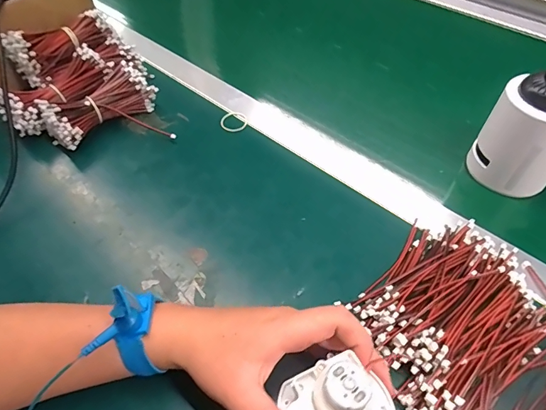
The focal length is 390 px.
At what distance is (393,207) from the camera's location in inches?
15.27

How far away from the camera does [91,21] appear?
48.3 cm

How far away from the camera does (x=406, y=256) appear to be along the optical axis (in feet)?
1.14

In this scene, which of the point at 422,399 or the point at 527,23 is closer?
the point at 422,399

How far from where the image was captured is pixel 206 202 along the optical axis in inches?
15.52

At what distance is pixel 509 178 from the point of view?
1.259 feet

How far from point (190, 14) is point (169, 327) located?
3.947ft

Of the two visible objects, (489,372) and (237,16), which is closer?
(489,372)

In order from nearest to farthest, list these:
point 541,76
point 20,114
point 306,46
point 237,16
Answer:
point 541,76, point 20,114, point 237,16, point 306,46

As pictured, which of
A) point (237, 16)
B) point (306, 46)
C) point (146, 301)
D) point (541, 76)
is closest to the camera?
point (146, 301)

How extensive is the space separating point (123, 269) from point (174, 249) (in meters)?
0.05

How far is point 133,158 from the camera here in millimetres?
429

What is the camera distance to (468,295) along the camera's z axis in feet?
0.98

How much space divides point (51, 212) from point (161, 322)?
213 millimetres

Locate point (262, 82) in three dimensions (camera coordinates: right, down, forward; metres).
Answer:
(-0.039, -0.472, 1.491)

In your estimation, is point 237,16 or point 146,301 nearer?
point 146,301

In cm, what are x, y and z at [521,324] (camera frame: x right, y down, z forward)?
(18.7, 9.0, 29.8)

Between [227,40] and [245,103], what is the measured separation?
955mm

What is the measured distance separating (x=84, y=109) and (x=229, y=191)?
192mm

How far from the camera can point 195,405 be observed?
10.81 inches

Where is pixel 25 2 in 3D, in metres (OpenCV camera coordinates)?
(-0.292, -0.239, 0.448)

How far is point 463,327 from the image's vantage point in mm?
286

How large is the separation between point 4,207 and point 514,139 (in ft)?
1.61
